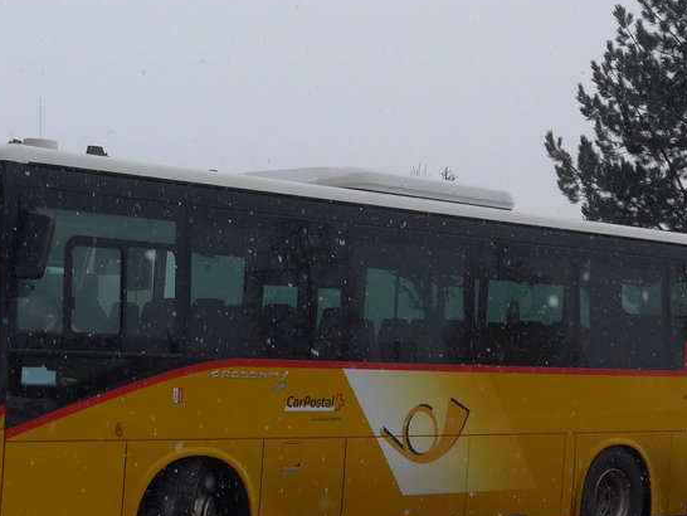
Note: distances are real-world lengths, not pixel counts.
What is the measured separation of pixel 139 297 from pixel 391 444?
9.64 feet

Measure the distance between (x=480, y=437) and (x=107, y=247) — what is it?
4391 millimetres

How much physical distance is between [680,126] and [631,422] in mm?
21008

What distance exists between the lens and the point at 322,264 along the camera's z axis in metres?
12.0

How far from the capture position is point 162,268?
10.7m

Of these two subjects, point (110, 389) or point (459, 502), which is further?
point (459, 502)

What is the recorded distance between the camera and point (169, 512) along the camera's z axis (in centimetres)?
1077

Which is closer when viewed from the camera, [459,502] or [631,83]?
[459,502]

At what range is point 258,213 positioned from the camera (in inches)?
453

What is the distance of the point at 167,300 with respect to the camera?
10715mm

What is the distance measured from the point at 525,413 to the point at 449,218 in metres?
2.02

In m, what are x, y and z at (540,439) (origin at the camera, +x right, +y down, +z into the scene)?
(1.84, 1.70, 13.90)

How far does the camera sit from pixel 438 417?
12.9m

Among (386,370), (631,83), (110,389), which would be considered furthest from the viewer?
(631,83)

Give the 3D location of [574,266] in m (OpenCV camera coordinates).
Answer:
(2.23, 0.08, 14.34)

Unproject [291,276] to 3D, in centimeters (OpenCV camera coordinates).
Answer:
(-41, 14, 1169)

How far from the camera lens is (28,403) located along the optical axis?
981cm

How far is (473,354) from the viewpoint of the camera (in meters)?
13.2

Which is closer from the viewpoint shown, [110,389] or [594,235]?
[110,389]

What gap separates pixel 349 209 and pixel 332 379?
1433 millimetres

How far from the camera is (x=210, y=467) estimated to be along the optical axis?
36.4 ft

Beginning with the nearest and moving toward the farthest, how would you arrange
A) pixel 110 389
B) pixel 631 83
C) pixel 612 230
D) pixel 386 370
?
1. pixel 110 389
2. pixel 386 370
3. pixel 612 230
4. pixel 631 83

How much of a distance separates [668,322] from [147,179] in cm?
672
